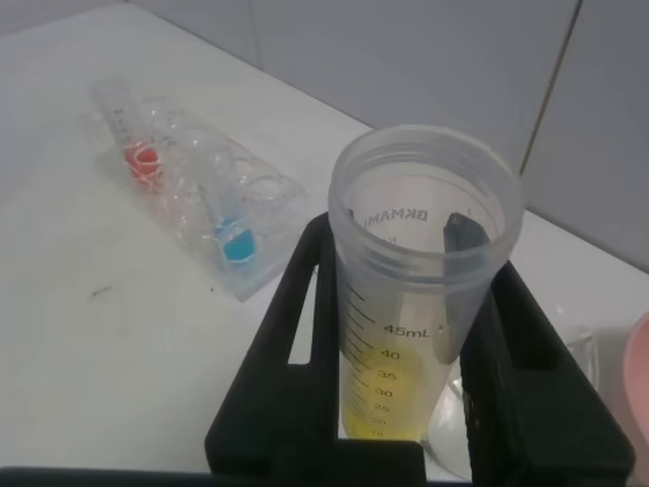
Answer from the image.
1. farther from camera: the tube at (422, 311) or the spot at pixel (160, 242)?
the spot at pixel (160, 242)
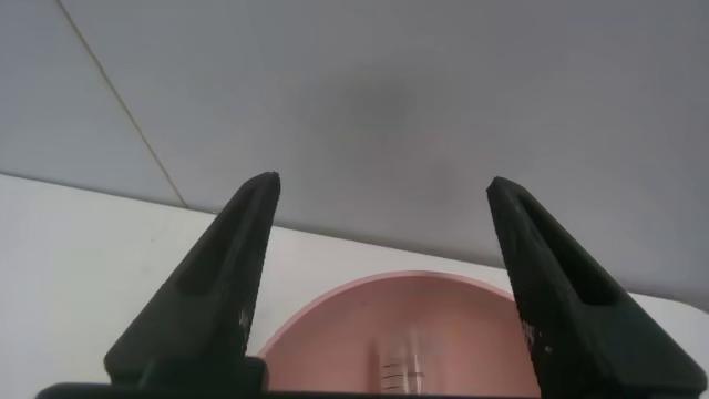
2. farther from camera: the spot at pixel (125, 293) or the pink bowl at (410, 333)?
the spot at pixel (125, 293)
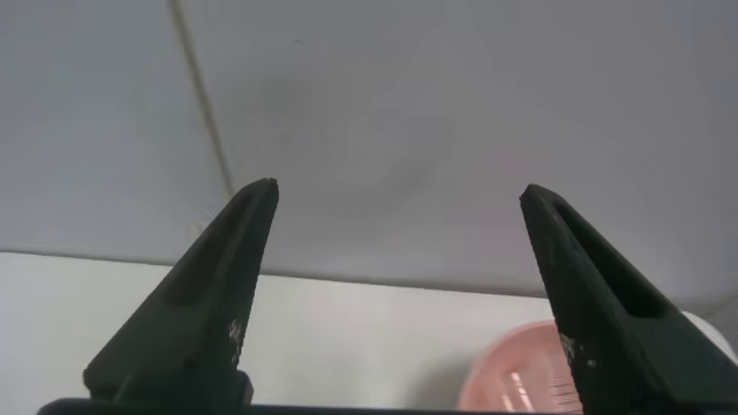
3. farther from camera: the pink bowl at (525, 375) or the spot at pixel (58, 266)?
the spot at pixel (58, 266)
